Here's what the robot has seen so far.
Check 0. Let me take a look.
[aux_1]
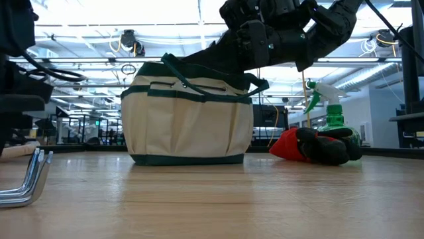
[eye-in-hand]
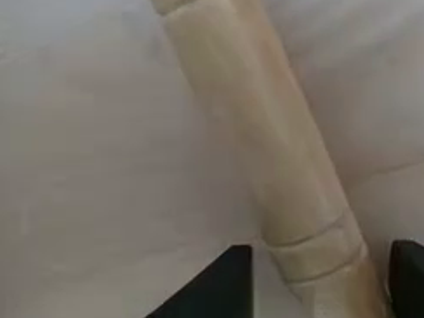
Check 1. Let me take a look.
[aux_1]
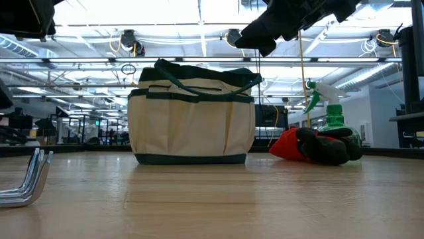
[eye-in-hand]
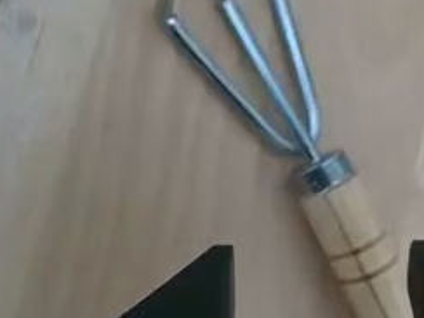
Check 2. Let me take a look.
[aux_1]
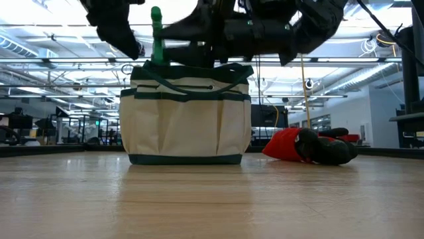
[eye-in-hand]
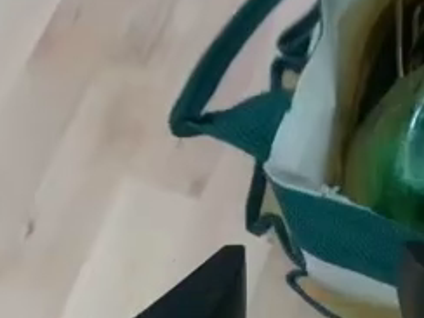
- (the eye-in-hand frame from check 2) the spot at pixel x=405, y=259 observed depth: 10 cm.
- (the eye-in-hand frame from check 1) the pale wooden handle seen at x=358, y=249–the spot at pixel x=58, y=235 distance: 7 cm.
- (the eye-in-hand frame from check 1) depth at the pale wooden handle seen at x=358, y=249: 14 cm.
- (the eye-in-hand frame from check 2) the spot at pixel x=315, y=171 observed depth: 18 cm.
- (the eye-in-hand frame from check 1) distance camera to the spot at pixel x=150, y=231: 13 cm.
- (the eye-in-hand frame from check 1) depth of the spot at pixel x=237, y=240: 14 cm.
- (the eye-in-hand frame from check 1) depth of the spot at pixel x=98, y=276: 13 cm.
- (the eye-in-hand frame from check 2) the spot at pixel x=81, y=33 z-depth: 37 cm.
